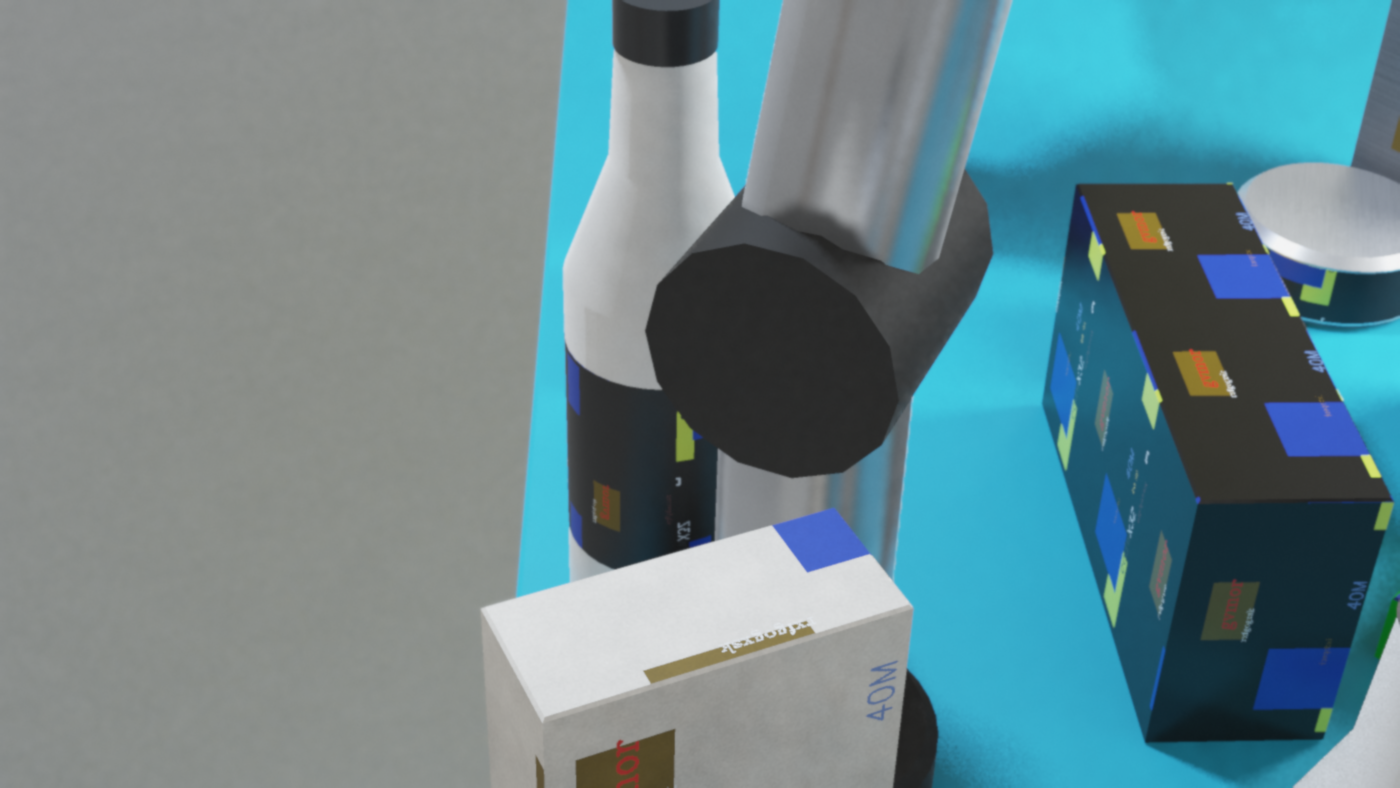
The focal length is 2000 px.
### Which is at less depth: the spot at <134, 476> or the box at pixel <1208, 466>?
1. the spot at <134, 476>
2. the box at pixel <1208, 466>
2

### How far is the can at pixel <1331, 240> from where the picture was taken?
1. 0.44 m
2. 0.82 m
2

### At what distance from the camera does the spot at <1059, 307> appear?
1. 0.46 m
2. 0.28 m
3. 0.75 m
3

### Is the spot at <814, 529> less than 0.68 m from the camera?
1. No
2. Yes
2

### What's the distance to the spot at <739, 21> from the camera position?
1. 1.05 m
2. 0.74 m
1

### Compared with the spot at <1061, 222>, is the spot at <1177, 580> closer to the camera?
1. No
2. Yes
2

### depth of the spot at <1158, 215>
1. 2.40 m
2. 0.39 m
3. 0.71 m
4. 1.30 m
3

